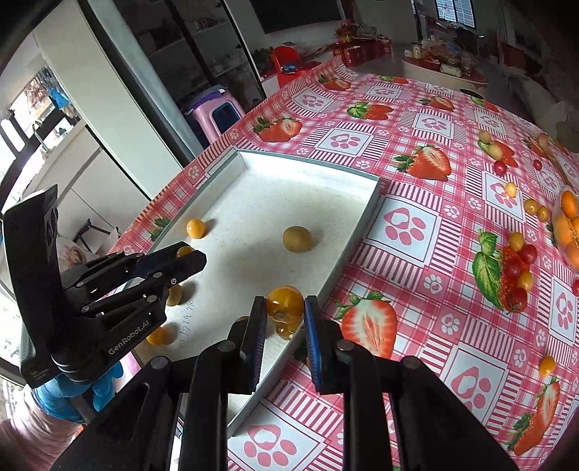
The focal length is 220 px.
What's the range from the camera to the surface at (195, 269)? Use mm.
175 mm

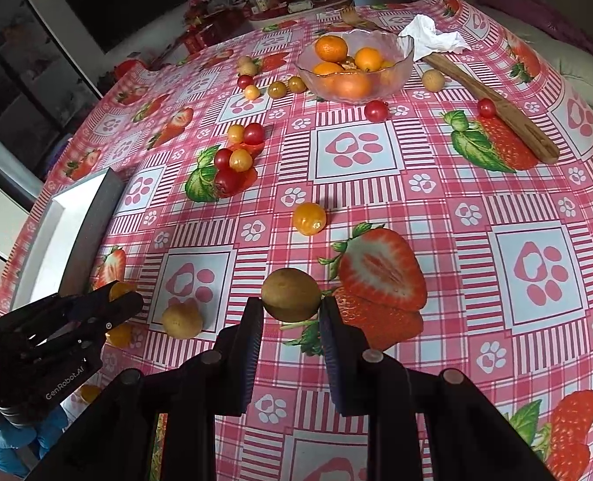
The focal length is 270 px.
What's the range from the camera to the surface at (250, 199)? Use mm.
220 mm

